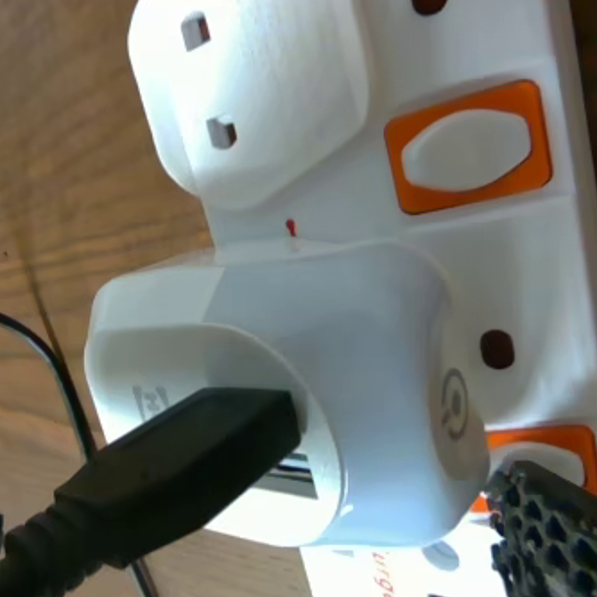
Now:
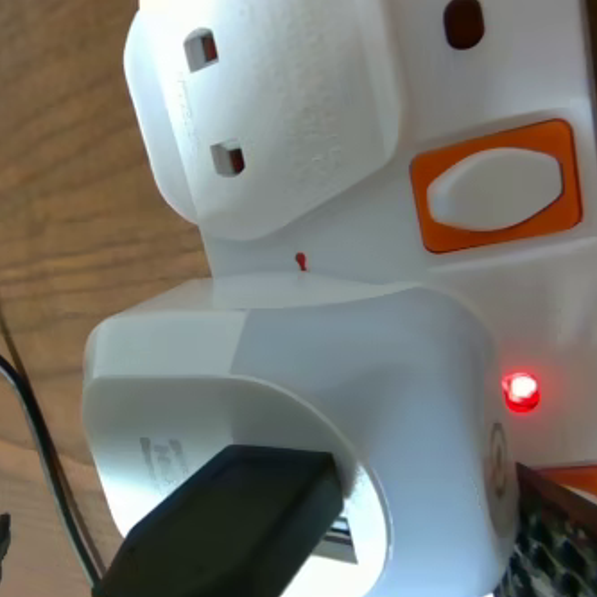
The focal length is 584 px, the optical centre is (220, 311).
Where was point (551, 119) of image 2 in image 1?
[517, 79]
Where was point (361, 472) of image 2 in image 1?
[315, 409]
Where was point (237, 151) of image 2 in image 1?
[231, 125]
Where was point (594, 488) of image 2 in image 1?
[575, 448]
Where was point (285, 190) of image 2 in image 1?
[273, 160]
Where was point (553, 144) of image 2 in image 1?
[520, 104]
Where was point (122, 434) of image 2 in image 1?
[118, 383]
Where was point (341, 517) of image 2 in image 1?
[300, 453]
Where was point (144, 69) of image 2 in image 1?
[146, 50]
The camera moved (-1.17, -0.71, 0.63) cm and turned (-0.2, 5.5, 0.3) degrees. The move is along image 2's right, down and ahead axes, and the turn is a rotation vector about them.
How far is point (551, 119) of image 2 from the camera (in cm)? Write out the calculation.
Same point in image 1: (517, 79)
Lens distortion: small
Corrected for the turn = (517, 79) rotated by (0.2, -5.5, -0.3) degrees = (449, 85)
Shift in x = 449 − 551 = -102 px
Pixels from centre = 449 − 220 = 229 px
Depth = (focal length × move right − pixels from centre × move ahead) ÷ shift = (584 × (-1.17) − 229 × 0.63) ÷ (-102) = (-683.28 − 144.27) ÷ (-102) = -827.55 ÷ (-102) = 8.1 cm
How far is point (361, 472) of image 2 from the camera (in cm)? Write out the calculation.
Same point in image 1: (315, 409)
Lens distortion: small
Corrected for the turn = (315, 409) rotated by (0.2, -5.5, -0.3) degrees = (259, 405)
Shift in x = 259 − 361 = -102 px
Pixels from centre = 259 − 220 = 39 px
Depth = (focal length × move right − pixels from centre × move ahead) ÷ shift = (584 × (-1.17) − 39 × 0.63) ÷ (-102) = (-683.28 − 24.57) ÷ (-102) = -707.85 ÷ (-102) = 6.9 cm
